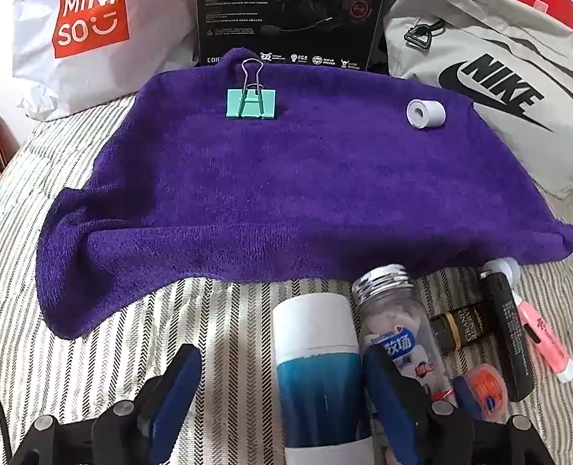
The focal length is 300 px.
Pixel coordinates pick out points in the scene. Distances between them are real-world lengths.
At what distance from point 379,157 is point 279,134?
8.2 centimetres

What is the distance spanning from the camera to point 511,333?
0.126 meters

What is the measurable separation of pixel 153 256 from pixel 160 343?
0.145ft

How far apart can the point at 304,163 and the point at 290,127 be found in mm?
49

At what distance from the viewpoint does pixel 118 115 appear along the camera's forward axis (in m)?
0.265

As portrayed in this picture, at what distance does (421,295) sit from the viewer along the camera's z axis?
15.7cm

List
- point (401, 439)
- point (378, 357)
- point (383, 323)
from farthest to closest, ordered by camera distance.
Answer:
point (383, 323) → point (378, 357) → point (401, 439)

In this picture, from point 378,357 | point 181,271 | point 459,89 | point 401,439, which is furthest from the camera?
point 459,89

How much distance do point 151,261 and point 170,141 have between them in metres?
0.126

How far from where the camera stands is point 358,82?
26.6 cm

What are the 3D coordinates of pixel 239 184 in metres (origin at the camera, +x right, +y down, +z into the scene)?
(-0.031, -0.033, 0.194)

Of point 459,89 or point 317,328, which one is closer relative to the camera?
point 317,328

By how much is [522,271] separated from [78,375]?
0.307 meters

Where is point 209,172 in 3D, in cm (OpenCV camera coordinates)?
(-5.3, -4.3, 20.0)

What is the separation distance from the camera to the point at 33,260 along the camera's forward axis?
153 millimetres

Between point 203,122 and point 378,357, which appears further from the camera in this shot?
point 203,122

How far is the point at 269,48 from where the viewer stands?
1.023 feet

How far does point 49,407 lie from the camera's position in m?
0.099

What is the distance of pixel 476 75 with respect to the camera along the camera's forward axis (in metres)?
0.248

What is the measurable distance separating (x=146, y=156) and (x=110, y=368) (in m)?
0.147

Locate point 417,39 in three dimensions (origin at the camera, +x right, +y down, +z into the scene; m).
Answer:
(0.155, -0.239, 0.273)

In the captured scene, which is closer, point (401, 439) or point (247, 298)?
point (401, 439)

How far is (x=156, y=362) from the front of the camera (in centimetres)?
12.5
